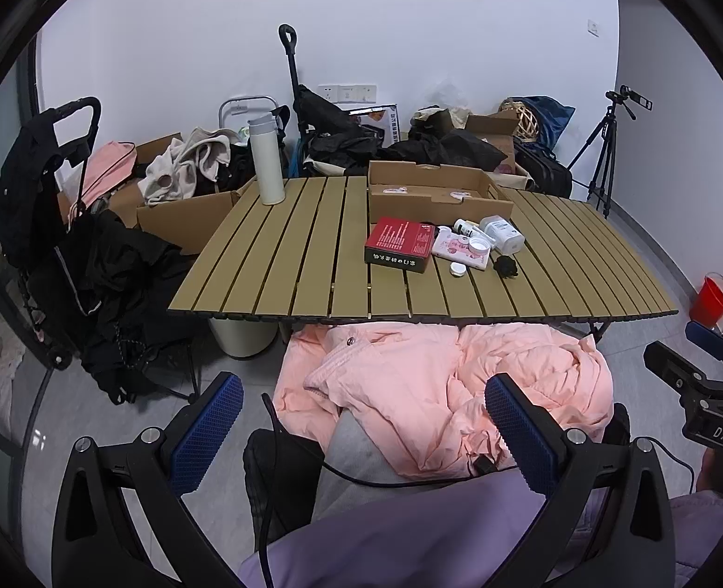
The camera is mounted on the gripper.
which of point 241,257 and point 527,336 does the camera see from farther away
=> point 241,257
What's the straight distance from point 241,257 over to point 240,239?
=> 2.5 inches
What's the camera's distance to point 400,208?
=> 20.9 inches
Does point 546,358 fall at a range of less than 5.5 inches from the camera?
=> no
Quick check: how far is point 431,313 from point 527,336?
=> 5.7 inches
